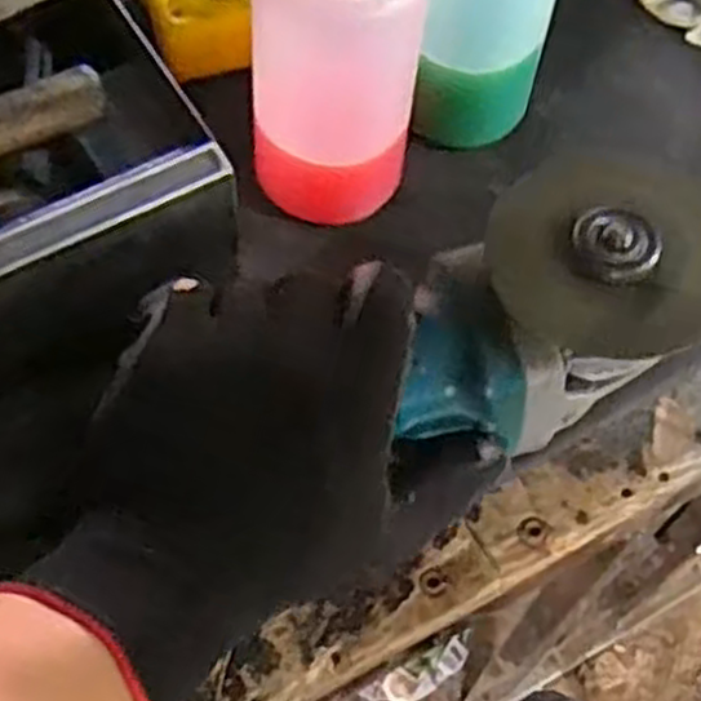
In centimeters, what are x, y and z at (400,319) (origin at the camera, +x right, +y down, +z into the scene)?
(1.7, -0.9, 34.6)

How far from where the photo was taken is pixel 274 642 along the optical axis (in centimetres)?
37.9

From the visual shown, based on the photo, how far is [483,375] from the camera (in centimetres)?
35.7

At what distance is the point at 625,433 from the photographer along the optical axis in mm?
427

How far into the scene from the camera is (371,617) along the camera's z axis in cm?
38.4

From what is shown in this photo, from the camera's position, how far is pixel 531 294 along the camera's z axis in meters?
0.357

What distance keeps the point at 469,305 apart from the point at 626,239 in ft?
0.191

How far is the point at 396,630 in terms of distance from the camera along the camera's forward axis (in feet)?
1.261

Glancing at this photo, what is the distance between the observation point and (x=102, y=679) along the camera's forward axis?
0.273 meters

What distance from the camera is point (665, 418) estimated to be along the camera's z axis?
43.3 centimetres

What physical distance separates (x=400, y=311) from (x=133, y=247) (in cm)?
10.9

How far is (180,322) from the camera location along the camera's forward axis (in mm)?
336

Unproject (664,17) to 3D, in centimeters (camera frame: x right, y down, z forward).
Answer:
(16.0, -16.6, 53.9)

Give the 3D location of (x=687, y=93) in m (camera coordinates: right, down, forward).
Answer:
(0.168, -0.125, 0.520)
